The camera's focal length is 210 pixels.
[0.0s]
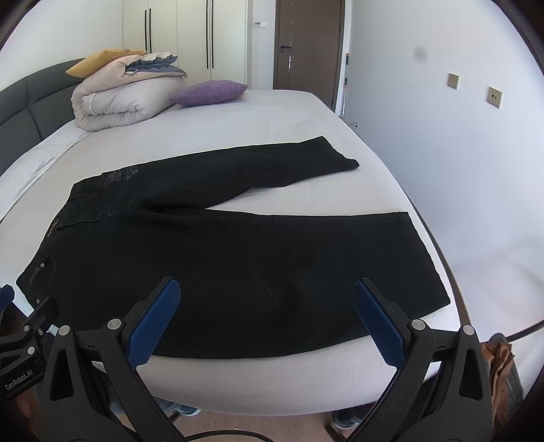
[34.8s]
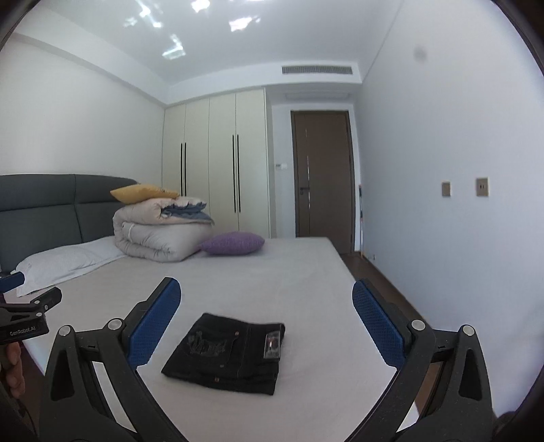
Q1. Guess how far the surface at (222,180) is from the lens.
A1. In camera coordinates, the surface at (222,180) has a depth of 124.3 inches.

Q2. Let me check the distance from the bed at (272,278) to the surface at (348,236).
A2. The actual distance between the bed at (272,278) and the surface at (348,236) is close to 116.7 inches.

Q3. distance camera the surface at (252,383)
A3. Looking through the camera, the surface at (252,383) is about 14.0 inches away.

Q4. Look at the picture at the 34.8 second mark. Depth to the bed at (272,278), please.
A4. The bed at (272,278) has a depth from the camera of 40.8 inches.

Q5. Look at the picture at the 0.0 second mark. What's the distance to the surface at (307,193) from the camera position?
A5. Along the camera's viewing axis, the surface at (307,193) is 16.2 inches out.

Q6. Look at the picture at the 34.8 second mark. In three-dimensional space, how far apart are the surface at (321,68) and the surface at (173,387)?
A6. The segment joining the surface at (321,68) and the surface at (173,387) has a length of 150.6 inches.

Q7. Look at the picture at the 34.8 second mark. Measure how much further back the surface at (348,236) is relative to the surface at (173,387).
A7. The offset in depth of the surface at (348,236) relative to the surface at (173,387) is 130.2 inches.

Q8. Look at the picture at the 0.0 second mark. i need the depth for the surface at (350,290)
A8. The surface at (350,290) lies at roughly 10.0 inches from the camera.

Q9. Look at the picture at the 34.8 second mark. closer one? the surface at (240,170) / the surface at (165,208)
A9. Of the surface at (240,170) and the surface at (165,208), the lower depth value goes to the surface at (165,208).

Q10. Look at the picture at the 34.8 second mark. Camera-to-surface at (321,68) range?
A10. The range from the camera to the surface at (321,68) is 106.4 inches.

